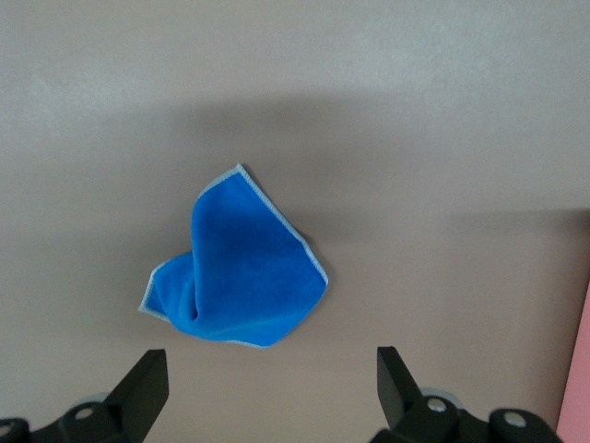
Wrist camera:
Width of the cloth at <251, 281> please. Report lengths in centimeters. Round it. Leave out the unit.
14
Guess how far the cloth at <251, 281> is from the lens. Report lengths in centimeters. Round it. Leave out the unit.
33
